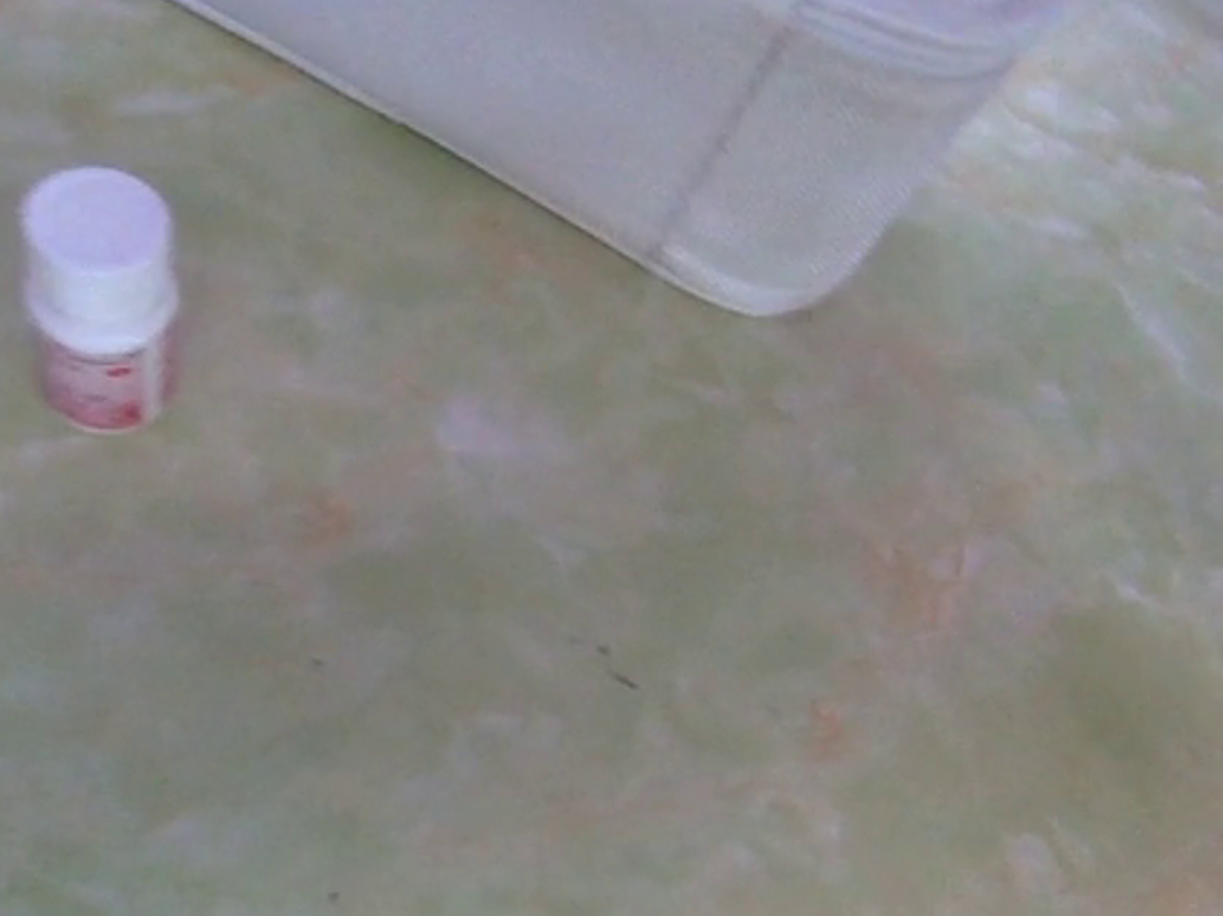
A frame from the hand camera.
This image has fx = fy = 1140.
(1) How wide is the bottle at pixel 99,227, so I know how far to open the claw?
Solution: approx. 1.1 in
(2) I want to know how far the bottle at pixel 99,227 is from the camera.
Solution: approx. 8.1 in
